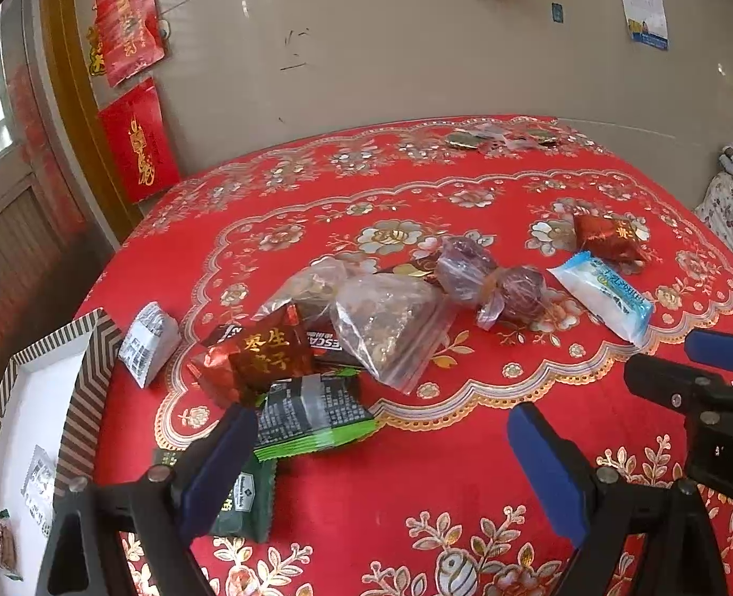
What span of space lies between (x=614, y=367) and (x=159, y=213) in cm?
62.8

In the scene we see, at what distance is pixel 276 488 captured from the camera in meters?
0.143

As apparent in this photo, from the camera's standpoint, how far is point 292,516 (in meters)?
0.132

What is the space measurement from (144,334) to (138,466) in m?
0.103

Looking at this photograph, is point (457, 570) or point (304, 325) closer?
point (457, 570)

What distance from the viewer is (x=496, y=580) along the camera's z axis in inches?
3.70

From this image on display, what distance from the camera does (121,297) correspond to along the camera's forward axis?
0.988ft

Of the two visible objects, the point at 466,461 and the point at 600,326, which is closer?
the point at 466,461

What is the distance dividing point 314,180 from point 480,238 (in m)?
0.241

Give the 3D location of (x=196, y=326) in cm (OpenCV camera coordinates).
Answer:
(-14.0, 2.2, 24.1)

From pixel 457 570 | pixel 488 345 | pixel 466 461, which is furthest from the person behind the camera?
pixel 488 345

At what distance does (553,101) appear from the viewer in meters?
0.542

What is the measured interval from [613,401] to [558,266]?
0.108m

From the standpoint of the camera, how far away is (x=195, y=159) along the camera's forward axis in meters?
0.590

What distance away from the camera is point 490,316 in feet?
0.603

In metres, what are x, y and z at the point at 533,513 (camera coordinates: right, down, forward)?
(0.077, 0.101, 0.113)

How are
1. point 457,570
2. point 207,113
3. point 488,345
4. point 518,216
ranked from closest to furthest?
point 457,570 < point 488,345 < point 518,216 < point 207,113

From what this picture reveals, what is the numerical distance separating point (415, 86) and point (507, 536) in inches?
26.71

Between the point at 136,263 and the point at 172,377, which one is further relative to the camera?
the point at 136,263

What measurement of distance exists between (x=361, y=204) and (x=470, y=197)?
116mm

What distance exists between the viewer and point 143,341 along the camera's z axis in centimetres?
21.0

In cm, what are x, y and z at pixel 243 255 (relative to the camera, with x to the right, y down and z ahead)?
(-12.0, -4.2, 30.3)

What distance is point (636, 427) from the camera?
0.126m
